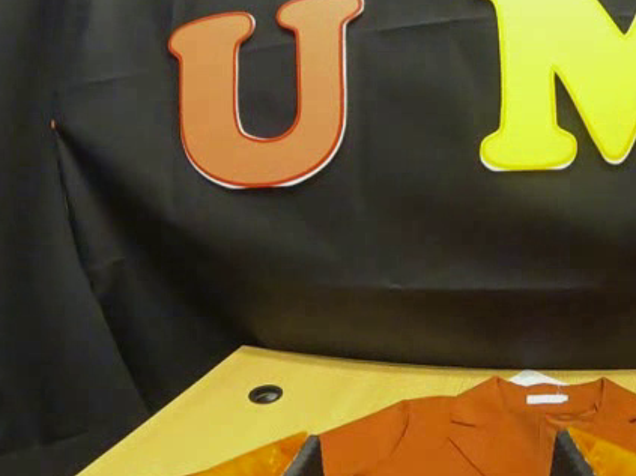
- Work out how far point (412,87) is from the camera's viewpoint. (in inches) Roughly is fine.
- Maybe 21 in.
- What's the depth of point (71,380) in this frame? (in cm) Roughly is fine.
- The camera is 80 cm from point (71,380).
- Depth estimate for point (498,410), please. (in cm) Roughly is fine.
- Maybe 55 cm.
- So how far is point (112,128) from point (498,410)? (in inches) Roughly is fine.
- Just about 30 in.
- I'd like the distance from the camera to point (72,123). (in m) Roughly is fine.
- It's 0.75 m away.
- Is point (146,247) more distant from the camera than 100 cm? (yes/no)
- No.
